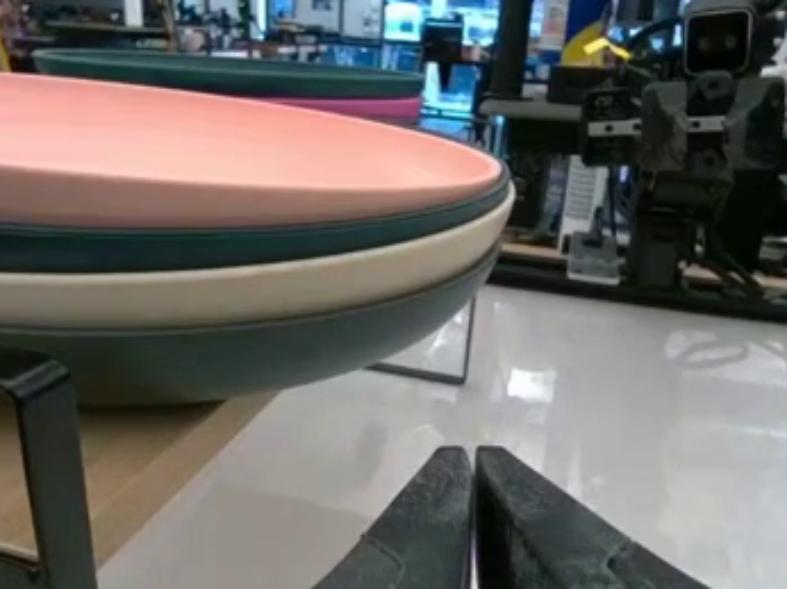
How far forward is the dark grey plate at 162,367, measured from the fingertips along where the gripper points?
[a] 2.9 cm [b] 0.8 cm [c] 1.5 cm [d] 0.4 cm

a

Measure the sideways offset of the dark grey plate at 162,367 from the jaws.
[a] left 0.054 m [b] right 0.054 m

a

